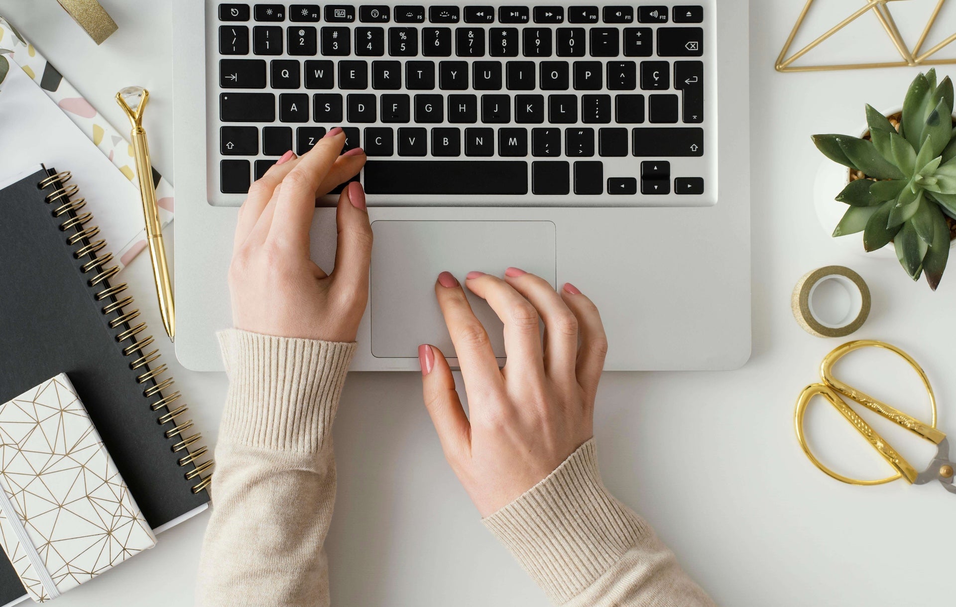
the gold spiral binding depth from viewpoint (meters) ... 0.409
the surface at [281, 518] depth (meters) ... 0.371
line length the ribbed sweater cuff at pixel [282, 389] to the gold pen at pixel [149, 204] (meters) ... 0.142
